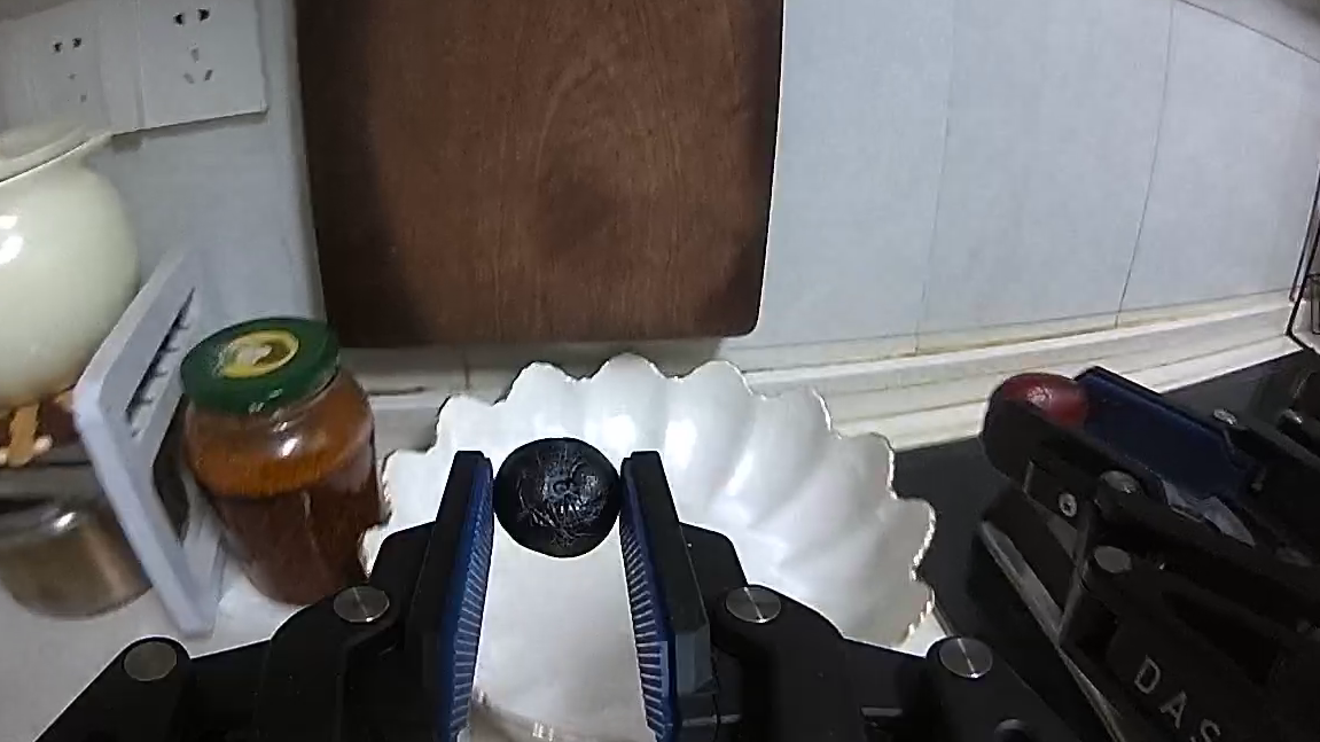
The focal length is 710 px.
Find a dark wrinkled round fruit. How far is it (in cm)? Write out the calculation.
Location: (556, 496)
Opposite edges: (557, 438), (557, 557)
Apparent size = 557 - 438 = 119 px
Real size ≈ 2.1 cm
Depth = focal length × real size / apparent size = 710 × 2.1 / 119 = 12.5 cm
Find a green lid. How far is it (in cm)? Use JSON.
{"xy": [259, 361], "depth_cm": 31.5}
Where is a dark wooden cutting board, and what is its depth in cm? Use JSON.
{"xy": [541, 17], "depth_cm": 35.0}
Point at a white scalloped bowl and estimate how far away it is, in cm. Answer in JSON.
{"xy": [805, 498], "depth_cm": 39.2}
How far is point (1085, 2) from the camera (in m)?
0.385
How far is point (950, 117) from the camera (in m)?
0.419
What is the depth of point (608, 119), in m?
0.375
